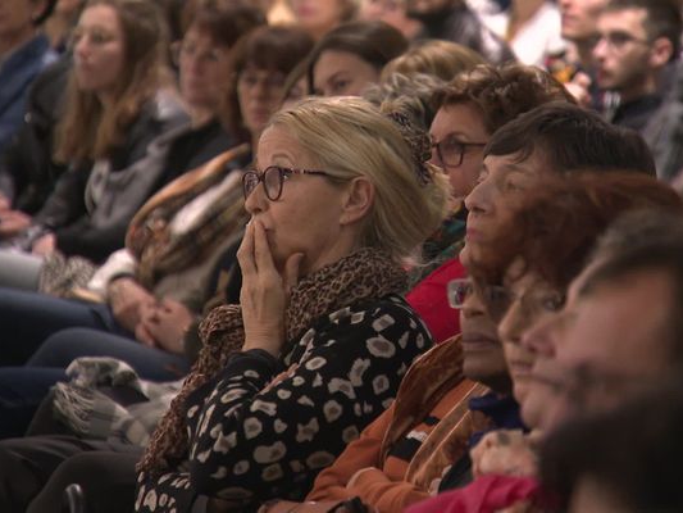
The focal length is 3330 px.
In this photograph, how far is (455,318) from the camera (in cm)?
593

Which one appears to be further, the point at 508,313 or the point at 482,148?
the point at 482,148

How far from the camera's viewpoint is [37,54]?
523 inches

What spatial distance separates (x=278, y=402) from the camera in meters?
5.10

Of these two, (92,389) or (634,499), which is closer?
(634,499)

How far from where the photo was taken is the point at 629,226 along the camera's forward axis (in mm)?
3204

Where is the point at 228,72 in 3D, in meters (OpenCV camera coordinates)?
(-0.32, -0.52, 9.46)

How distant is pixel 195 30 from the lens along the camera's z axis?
1024 cm

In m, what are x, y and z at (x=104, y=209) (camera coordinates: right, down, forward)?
(-0.75, -0.15, 10.45)

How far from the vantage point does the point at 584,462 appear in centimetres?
265

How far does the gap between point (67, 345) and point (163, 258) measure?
884mm

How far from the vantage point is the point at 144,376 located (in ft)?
26.2

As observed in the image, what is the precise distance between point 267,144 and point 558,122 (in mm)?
860

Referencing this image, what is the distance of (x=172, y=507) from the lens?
216 inches

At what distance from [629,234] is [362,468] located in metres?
1.97

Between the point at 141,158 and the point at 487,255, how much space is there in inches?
255

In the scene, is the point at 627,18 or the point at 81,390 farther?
the point at 627,18

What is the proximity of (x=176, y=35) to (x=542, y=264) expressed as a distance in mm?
9091

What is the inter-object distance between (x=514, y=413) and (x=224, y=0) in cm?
595

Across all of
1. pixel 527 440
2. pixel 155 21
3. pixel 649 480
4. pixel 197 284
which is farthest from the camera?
pixel 155 21

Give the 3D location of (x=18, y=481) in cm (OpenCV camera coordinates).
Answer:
(-63, 44, 648)

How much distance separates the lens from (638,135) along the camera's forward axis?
5.12 metres

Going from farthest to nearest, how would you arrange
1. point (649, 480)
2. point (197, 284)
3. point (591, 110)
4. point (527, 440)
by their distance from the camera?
point (197, 284) → point (591, 110) → point (527, 440) → point (649, 480)
